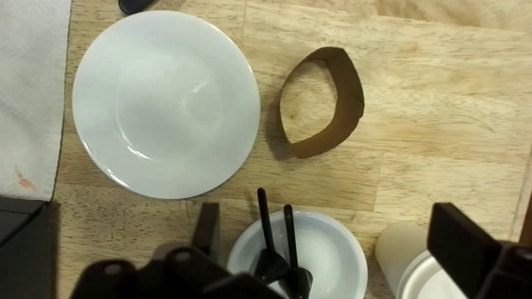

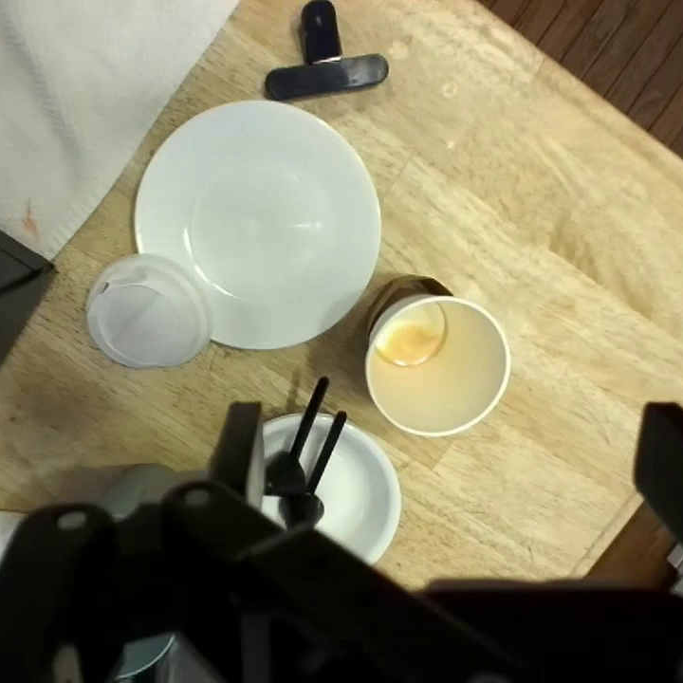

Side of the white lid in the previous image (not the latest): right.
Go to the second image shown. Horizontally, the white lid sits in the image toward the left.
